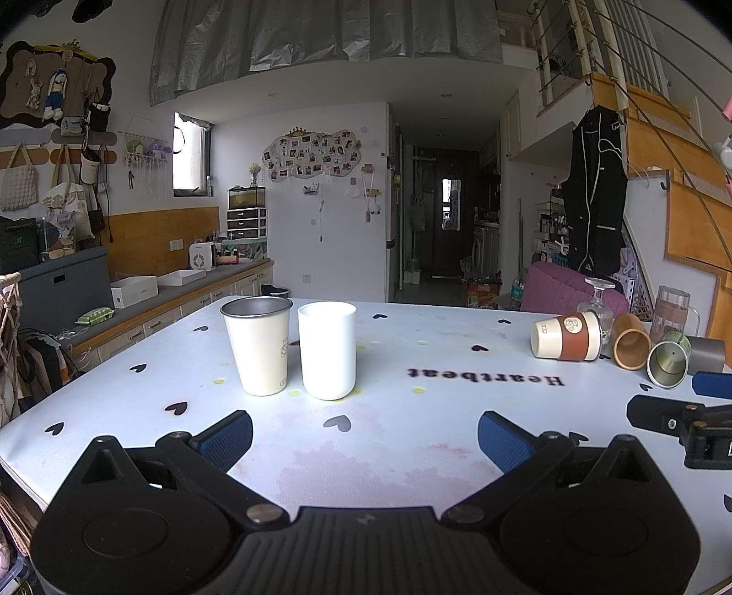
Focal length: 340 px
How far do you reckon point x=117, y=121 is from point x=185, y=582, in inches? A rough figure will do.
103 inches

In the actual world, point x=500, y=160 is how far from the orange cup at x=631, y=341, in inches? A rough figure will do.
116 inches

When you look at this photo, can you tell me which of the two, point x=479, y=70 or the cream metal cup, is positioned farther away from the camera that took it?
point x=479, y=70

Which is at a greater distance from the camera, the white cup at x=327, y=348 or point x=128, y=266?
point x=128, y=266

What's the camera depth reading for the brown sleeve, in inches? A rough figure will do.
17 inches

